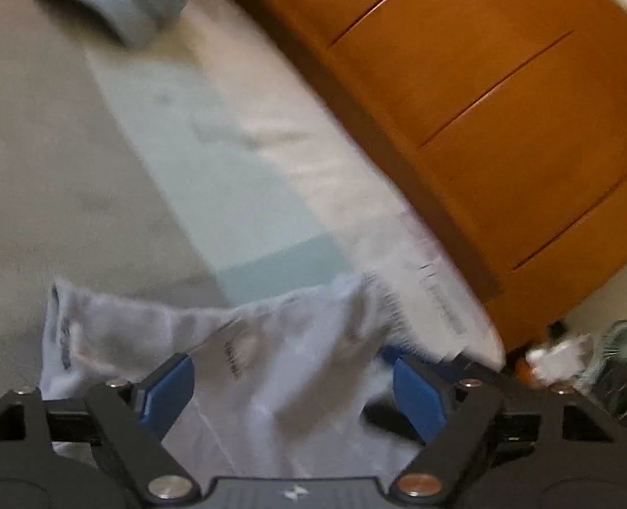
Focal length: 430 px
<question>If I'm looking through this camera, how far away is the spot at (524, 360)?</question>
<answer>66.2 centimetres.</answer>
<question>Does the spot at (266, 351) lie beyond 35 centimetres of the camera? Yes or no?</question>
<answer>No.</answer>
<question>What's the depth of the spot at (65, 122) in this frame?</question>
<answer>22.7 centimetres.</answer>
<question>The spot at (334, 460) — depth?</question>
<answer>22.7 centimetres.</answer>
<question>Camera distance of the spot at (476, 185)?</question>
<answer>65.4 centimetres.</answer>
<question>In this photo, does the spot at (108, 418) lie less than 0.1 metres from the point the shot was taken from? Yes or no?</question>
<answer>Yes.</answer>
